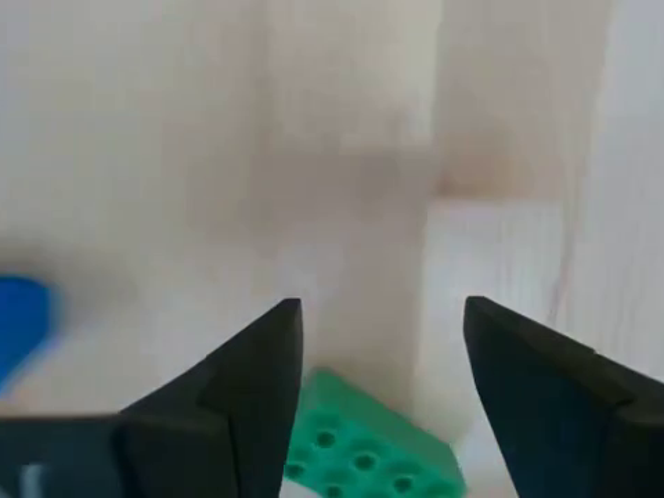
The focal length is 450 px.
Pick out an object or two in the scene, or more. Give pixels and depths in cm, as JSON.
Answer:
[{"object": "small green block", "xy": [367, 446], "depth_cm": 14.6}]

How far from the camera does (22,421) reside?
1.39 inches

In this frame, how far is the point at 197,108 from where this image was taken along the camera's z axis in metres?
0.125

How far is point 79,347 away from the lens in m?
0.146

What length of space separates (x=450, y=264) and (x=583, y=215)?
0.044 metres

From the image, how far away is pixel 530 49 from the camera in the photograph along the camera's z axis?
0.122 m

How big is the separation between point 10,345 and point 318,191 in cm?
9.6

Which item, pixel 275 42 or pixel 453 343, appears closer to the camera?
pixel 275 42

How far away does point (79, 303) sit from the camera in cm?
14.1

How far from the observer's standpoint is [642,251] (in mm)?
143

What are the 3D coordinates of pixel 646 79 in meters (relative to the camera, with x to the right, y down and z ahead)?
(0.091, -0.049, 0.126)

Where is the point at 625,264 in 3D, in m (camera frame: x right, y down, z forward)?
(0.097, 0.005, 0.144)

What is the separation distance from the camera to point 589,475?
61mm

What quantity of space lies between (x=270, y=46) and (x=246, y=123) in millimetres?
22

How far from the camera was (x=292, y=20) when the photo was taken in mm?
118

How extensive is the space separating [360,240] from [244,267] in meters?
0.037

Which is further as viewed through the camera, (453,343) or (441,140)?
(453,343)
